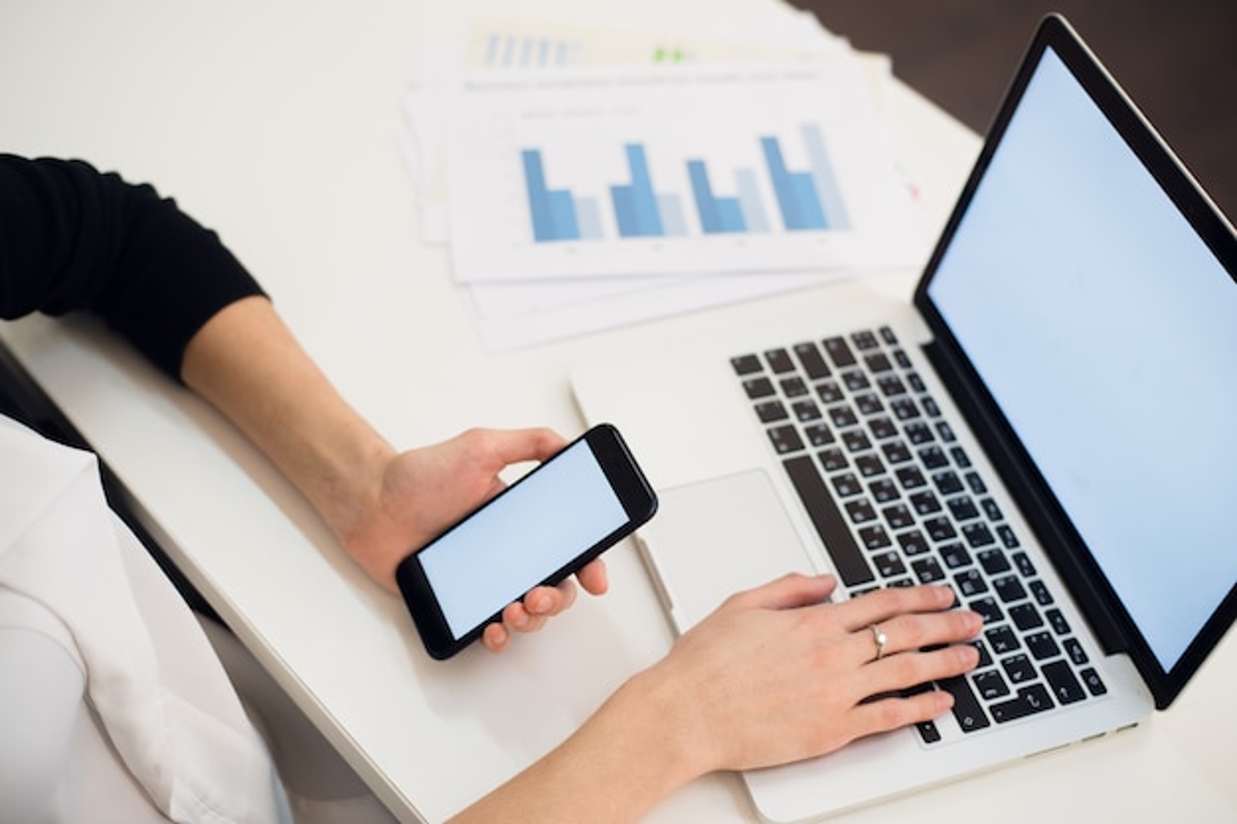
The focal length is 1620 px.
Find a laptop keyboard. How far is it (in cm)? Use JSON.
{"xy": [913, 516], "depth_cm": 86.3}
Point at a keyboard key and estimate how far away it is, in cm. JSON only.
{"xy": [828, 522], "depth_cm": 85.8}
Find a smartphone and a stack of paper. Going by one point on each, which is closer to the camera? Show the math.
Smartphone: pixel (524, 540), depth ≈ 81.0 cm
Stack of paper: pixel (651, 174), depth ≈ 101.7 cm
Depths: 81.0 < 101.7
Answer: smartphone
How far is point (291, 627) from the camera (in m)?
0.812
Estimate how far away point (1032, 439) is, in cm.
86.3
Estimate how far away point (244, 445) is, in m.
0.882
